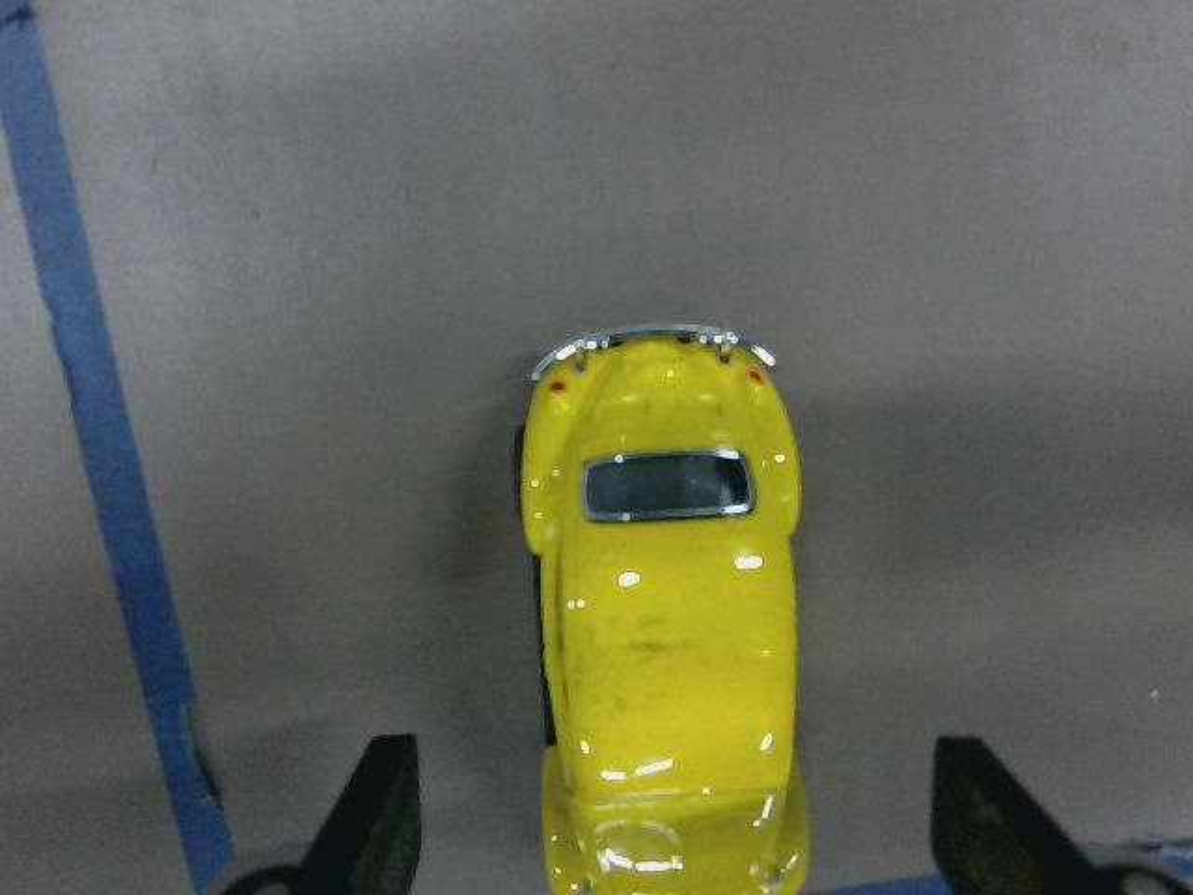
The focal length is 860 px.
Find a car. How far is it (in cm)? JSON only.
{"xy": [657, 465], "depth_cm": 13.4}
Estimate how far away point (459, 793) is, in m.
0.17
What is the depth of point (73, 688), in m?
0.17
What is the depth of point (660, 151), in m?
0.15
